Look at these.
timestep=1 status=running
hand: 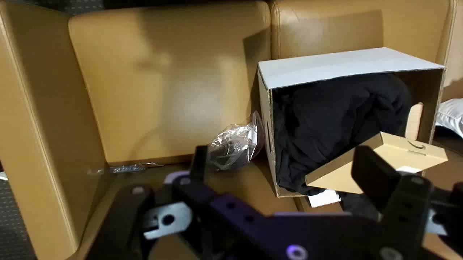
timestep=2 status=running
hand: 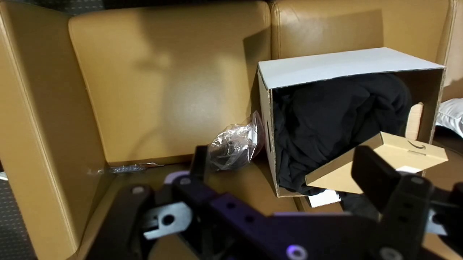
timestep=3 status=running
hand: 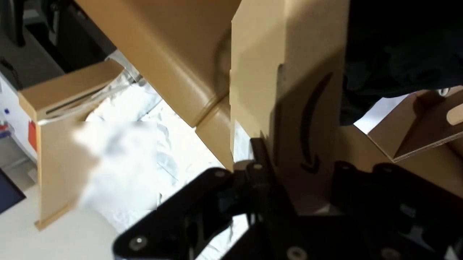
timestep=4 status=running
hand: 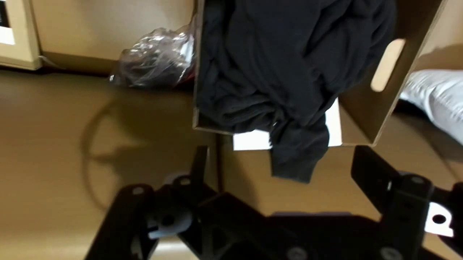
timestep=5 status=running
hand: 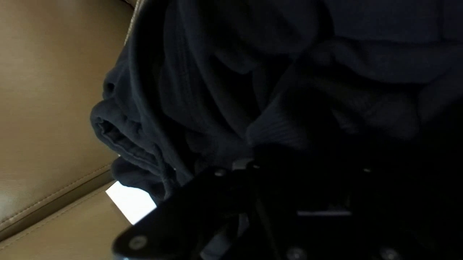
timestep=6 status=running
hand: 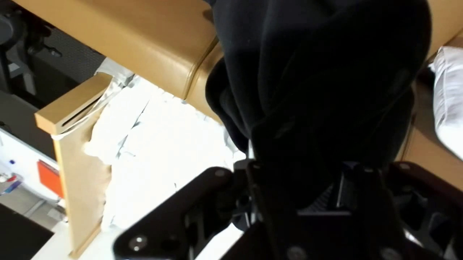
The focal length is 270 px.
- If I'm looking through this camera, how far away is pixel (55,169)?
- 157.5 centimeters.
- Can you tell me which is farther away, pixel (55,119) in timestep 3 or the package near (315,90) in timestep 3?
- Pixel (55,119) in timestep 3.
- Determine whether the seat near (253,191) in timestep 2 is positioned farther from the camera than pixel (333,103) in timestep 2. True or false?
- True.
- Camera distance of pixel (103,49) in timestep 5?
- 46.8 centimeters.
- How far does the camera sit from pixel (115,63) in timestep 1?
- 78.5 centimeters.
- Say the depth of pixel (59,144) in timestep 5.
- 33.9 centimeters.
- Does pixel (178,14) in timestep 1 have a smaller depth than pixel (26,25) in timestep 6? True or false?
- True.
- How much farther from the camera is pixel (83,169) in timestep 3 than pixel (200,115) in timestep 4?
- 87.0 centimeters.
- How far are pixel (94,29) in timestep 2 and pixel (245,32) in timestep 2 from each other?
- 43.0 centimeters.
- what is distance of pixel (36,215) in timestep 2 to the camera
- 62.5 centimeters.
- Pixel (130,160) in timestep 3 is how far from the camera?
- 115.2 centimeters.
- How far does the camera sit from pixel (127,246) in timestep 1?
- 7.9 centimeters.
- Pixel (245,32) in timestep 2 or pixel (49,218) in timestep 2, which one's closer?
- Pixel (49,218) in timestep 2.
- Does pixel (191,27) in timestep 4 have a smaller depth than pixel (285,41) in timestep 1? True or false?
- True.
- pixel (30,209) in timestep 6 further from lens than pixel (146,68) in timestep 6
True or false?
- True.
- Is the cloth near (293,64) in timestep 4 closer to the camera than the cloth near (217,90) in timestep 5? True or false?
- False.
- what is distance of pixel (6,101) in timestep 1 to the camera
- 54.7 centimeters.
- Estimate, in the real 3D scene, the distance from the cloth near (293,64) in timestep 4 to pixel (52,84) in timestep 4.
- 55.8 centimeters.
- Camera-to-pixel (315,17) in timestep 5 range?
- 11.4 centimeters.
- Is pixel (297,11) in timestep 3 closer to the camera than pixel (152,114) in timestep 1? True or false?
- True.
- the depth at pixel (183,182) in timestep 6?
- 127.4 centimeters.
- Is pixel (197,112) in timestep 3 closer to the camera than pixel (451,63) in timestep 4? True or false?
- True.
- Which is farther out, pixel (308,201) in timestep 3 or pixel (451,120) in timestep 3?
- Pixel (451,120) in timestep 3.
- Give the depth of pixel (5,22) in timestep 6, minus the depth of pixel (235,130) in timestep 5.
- 95.9 centimeters.
